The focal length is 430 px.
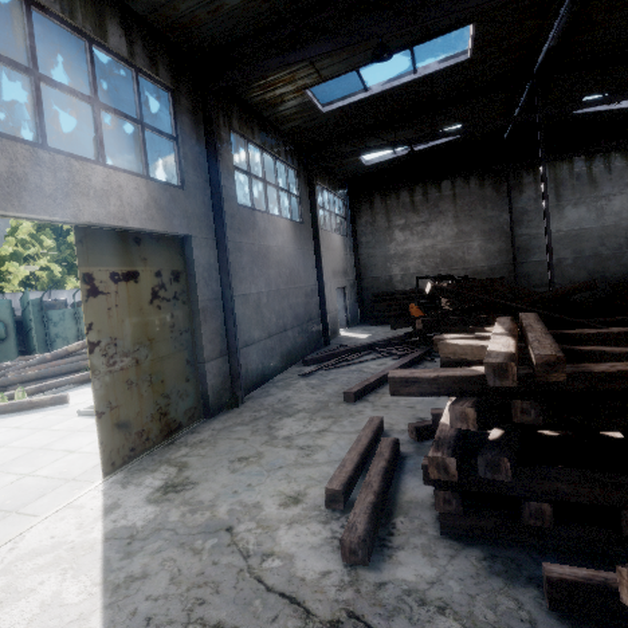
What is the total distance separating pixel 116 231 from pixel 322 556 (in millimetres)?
5660

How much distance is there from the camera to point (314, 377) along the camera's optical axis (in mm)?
12030

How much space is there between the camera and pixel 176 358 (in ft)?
27.1

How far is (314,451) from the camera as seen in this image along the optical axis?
6.91 meters

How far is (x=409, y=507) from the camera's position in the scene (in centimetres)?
514

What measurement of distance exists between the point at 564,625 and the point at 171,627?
118 inches

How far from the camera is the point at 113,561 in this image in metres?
4.36

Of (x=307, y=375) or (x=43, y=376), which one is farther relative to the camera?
(x=43, y=376)

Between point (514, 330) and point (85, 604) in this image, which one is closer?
point (85, 604)

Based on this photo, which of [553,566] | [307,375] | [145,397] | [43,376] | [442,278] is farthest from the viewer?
[442,278]

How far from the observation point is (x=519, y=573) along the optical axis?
400 centimetres

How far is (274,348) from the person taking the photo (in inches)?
496

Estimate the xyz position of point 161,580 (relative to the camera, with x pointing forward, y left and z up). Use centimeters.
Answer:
(405, 147, -254)

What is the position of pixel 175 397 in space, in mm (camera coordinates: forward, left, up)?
(8158, 2722, -1628)

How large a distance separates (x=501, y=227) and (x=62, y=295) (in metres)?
25.0

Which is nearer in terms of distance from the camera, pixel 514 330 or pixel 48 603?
pixel 48 603

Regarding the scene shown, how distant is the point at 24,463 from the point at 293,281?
9.33 m

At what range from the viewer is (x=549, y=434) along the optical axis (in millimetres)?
6460

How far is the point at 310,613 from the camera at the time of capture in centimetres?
360

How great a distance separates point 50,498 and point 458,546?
5.52 m

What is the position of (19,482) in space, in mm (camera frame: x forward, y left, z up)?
(6629, 4825, -2757)

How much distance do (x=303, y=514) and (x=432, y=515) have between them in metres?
1.43

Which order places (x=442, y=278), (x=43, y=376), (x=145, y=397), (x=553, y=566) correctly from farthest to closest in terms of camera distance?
1. (x=442, y=278)
2. (x=43, y=376)
3. (x=145, y=397)
4. (x=553, y=566)
